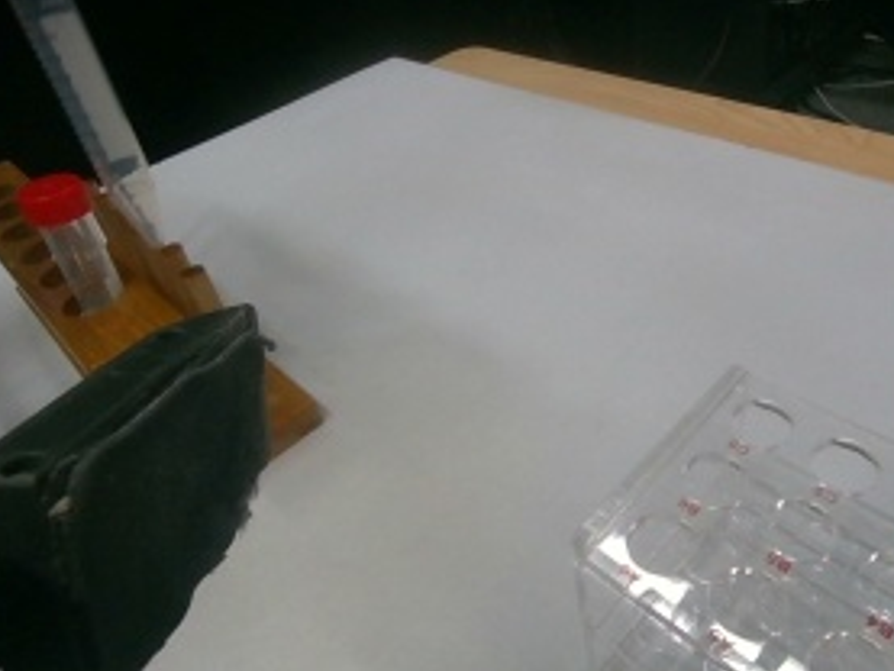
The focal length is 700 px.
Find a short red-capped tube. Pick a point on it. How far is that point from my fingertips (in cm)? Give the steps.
Where the fingertips would meet: pixel (589, 345), depth ≈ 11.2 cm
Short red-capped tube: pixel (53, 198), depth ≈ 24.1 cm
Forward = object depth − fingertip depth = 24.1 − 11.2 = 12.9 cm
Right of the fingertips ≈ -17.5 cm
Down from the fingertips ≈ -4.1 cm
Total distance = √(forward² + right² + down²) = √(12.9² + (-17.5)² + (-4.1)²) = 22.1 cm
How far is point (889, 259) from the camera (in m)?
0.36
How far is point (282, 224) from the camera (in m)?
0.47
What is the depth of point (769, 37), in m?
1.67
